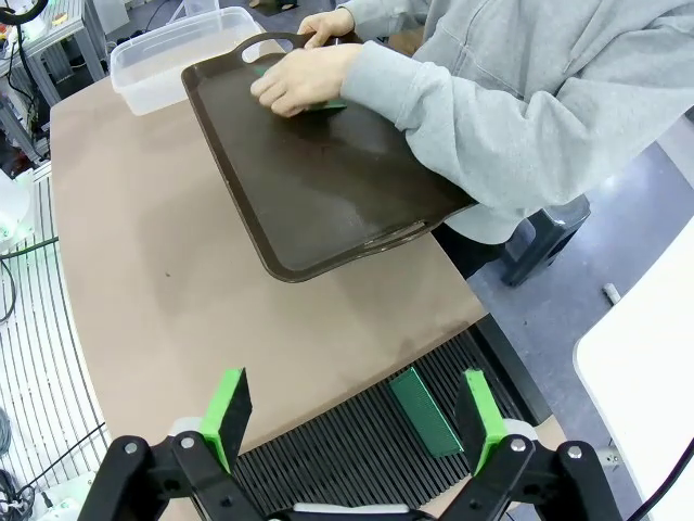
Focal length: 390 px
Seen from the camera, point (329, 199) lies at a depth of 42.6 cm.
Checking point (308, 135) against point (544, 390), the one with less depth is point (308, 135).
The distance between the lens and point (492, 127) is 36.0 cm.
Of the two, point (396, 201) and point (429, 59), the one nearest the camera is point (396, 201).
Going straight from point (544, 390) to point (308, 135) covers 141.0 cm.
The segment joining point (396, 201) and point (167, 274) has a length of 37.4 cm.
